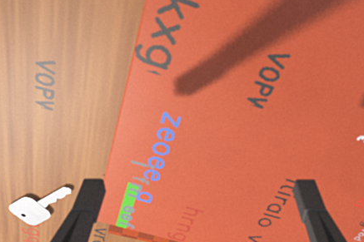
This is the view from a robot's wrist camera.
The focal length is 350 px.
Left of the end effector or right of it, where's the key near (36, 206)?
left
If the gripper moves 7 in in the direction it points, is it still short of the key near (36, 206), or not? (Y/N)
N
